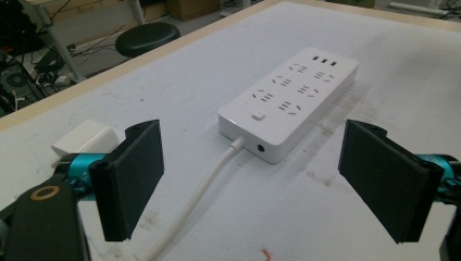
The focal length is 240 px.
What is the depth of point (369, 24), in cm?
51.2
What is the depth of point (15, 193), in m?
0.242
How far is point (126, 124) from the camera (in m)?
0.312
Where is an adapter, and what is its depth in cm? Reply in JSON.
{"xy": [84, 140], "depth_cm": 25.6}
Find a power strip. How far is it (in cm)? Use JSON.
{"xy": [290, 100], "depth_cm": 28.2}
